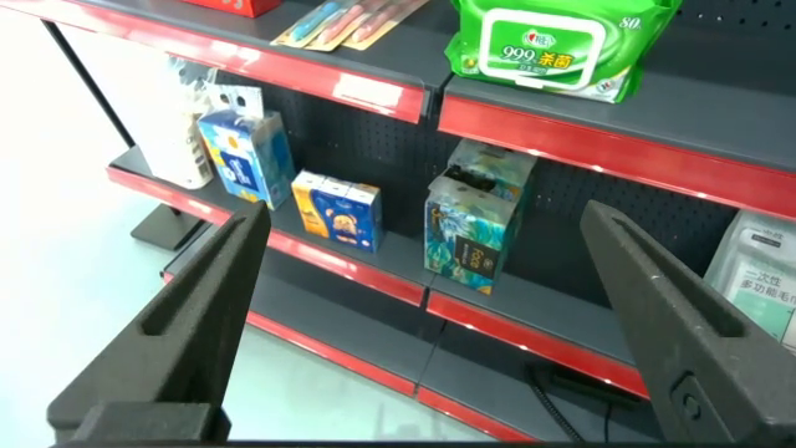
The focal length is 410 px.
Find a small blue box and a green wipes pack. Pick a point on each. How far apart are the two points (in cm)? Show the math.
Small blue box: at (244, 138), depth ~ 73.9 cm
Green wipes pack: at (556, 45), depth ~ 39.1 cm
Gap in the image plane ~ 43.1 cm
Depth gap = 73.9 - 39.1 = 34.8 cm
Total distance = sqrt(gap in the image plane**2 + depth gap**2) = sqrt(43.1**2 + 34.8**2) = 55.4 cm
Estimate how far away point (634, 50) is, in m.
0.374
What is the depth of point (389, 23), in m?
0.543
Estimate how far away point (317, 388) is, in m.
1.120
